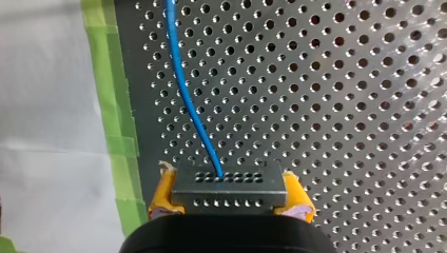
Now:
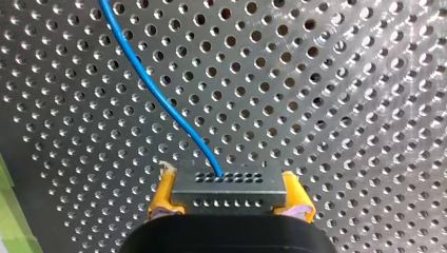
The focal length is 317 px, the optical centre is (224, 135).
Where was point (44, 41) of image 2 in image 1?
[198, 42]
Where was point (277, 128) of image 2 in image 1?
[388, 143]
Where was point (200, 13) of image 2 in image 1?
[341, 35]
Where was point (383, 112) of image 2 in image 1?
out of view
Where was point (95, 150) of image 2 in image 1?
[216, 137]
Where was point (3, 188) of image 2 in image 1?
[129, 157]
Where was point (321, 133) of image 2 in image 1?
[428, 154]
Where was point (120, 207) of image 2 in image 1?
hidden
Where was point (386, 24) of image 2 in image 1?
out of view
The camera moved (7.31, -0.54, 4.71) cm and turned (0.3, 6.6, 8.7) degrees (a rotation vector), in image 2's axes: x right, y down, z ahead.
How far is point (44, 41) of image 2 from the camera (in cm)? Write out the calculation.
Same point in image 1: (198, 42)
Lens distortion: small
With the camera's turn undone = (198, 42) rotated by (-0.3, -6.6, -8.7) degrees = (147, 50)
Shift in x = 147 - 44 = 103 px
Pixels from centre = 147 - 224 = -77 px
Depth = (focal length * move right - pixels from centre * move ahead) / shift = (317 * 7.31 - (-77) * 4.71) / 103 = (2317.27 - (-362.67)) / 103 = 2679.94 / 103 = 26.0 cm
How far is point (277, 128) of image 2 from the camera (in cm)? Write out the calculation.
Same point in image 1: (388, 143)
Lens distortion: small
With the camera's turn undone = (388, 143) rotated by (-0.3, -6.6, -8.7) degrees = (344, 123)
Shift in x = 344 - 277 = 67 px
Pixels from centre = 344 - 224 = 120 px
Depth = (focal length * move right - pixels from centre * move ahead) / shift = (317 * 7.31 - 120 * 4.71) / 67 = (2317.27 - 565.2) / 67 = 1752.07 / 67 = 26.2 cm
